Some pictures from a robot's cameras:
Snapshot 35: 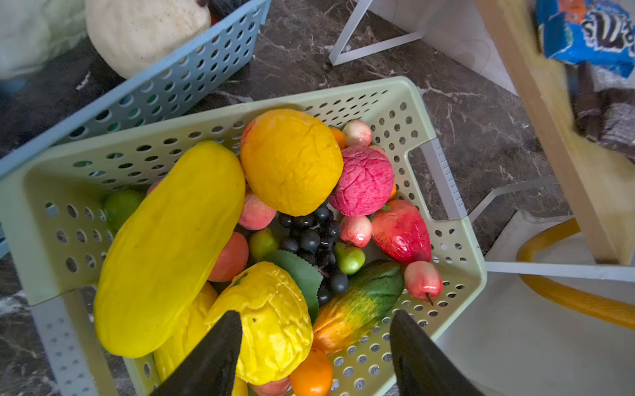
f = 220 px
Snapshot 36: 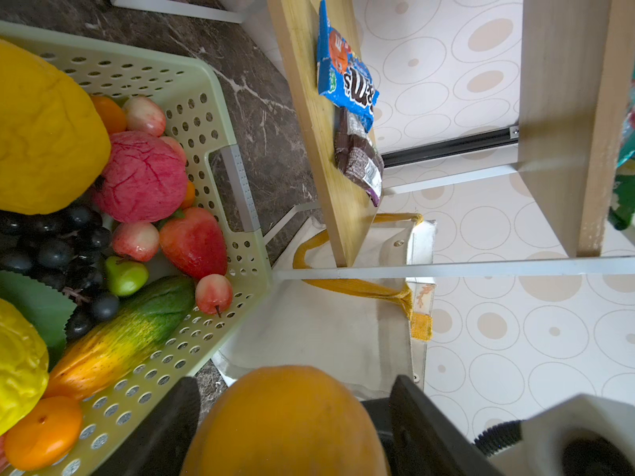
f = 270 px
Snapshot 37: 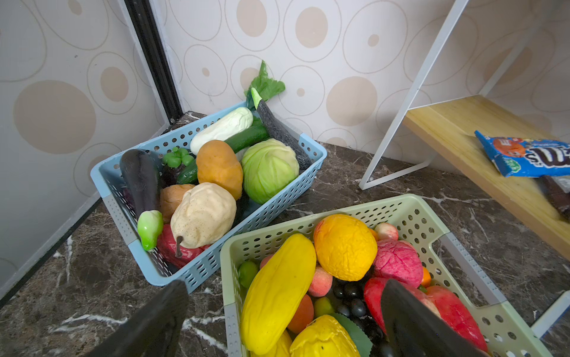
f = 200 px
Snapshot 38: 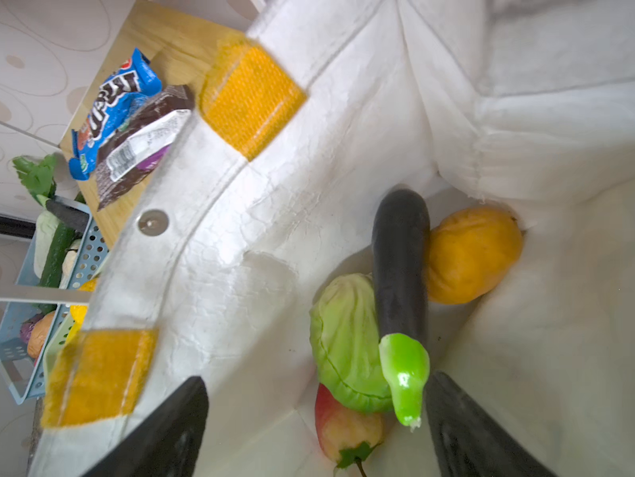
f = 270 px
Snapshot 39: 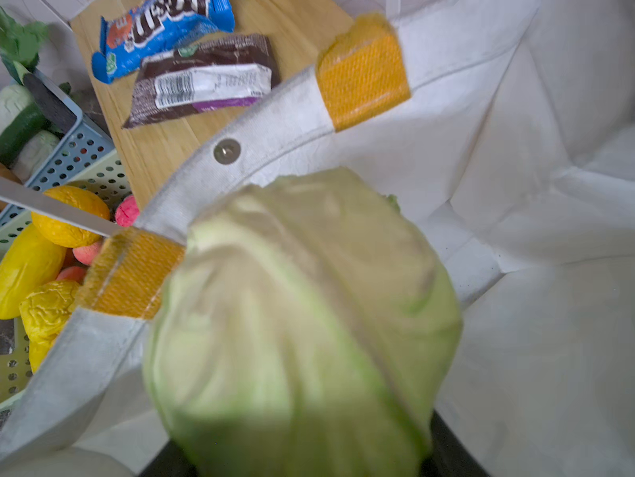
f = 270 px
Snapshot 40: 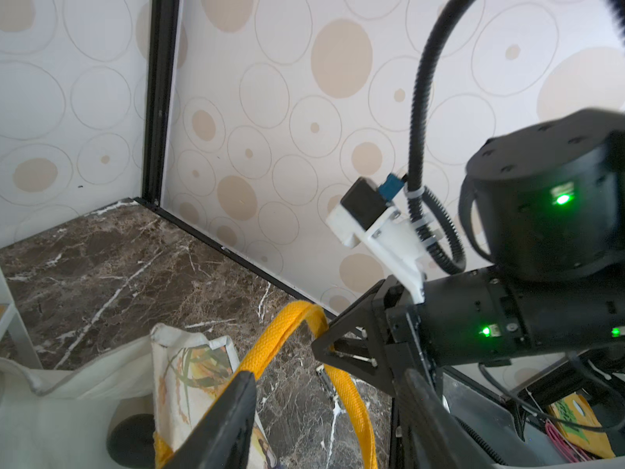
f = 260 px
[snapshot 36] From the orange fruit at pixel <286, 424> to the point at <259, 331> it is 11.1 in.
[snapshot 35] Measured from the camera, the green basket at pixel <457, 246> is 9.1 in away.
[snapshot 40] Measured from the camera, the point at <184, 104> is 22.4 in away.
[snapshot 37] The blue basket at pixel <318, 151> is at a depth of 13.7 in.
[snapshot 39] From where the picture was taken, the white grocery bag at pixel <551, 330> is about 7.1 in away.
